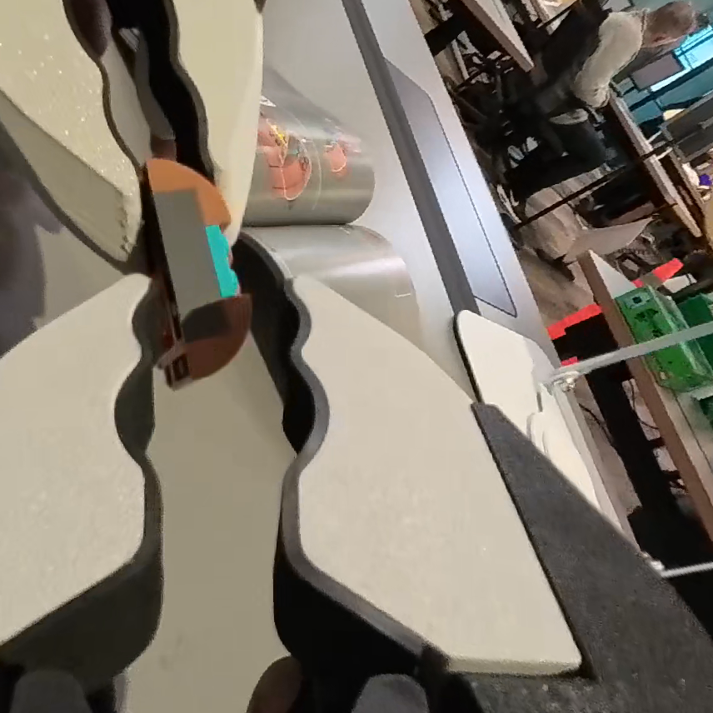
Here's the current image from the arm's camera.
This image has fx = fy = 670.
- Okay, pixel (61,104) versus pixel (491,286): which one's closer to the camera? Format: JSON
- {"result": "pixel (61,104)"}
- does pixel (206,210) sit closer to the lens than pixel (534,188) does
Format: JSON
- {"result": true}
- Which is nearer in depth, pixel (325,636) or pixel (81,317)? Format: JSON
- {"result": "pixel (325,636)"}
